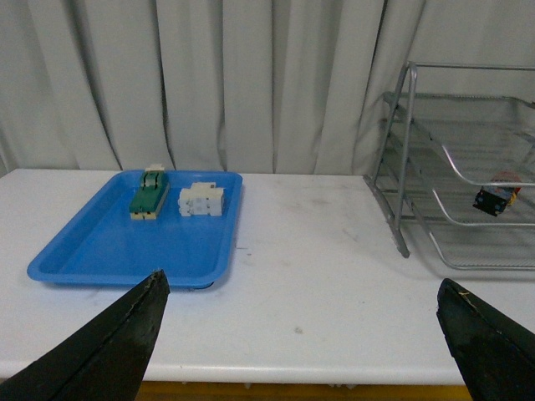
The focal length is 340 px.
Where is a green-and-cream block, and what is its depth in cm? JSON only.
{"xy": [149, 195], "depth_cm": 60.9}
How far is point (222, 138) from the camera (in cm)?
70.0
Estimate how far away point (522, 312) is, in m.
0.430
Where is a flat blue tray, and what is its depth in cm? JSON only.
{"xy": [109, 251], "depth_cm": 51.6}
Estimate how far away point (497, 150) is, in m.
0.653
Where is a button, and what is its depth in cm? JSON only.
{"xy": [497, 198], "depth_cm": 46.1}
